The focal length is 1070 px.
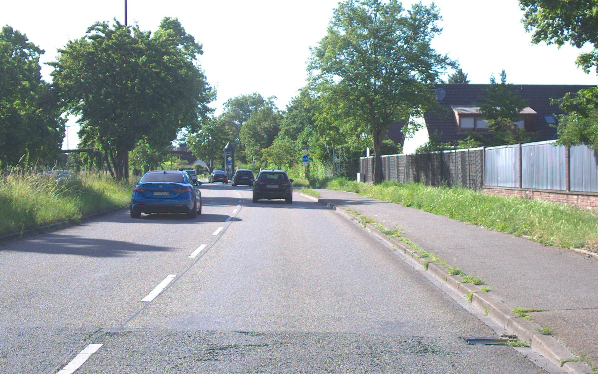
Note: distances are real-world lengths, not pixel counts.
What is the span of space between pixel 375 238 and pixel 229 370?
1654 centimetres

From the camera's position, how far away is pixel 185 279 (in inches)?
584

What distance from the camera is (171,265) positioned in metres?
16.9

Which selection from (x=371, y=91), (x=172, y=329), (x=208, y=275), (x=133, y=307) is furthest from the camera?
(x=371, y=91)

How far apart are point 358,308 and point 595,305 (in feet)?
8.57

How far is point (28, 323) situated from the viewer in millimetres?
10528

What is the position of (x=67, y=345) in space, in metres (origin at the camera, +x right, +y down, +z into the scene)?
(-1.99, 1.41, 9.29)

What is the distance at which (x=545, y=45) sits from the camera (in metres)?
15.9

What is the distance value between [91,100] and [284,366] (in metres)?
43.8

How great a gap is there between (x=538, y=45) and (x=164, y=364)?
9.41 m

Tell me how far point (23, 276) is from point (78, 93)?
1447 inches

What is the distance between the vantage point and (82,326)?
10406 millimetres

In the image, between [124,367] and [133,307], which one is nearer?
[124,367]

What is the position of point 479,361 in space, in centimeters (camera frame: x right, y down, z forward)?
(151, 147, 887)

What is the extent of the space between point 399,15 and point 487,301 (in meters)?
49.3

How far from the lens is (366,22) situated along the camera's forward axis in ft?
188

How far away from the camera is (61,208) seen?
25.3 meters

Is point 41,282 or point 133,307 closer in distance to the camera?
point 133,307

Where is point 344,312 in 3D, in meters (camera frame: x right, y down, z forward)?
(0.53, 1.41, 11.81)

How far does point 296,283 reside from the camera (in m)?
14.7

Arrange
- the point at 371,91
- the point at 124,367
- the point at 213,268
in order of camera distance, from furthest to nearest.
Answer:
1. the point at 371,91
2. the point at 213,268
3. the point at 124,367

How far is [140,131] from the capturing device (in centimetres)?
5128

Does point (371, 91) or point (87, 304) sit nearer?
point (87, 304)
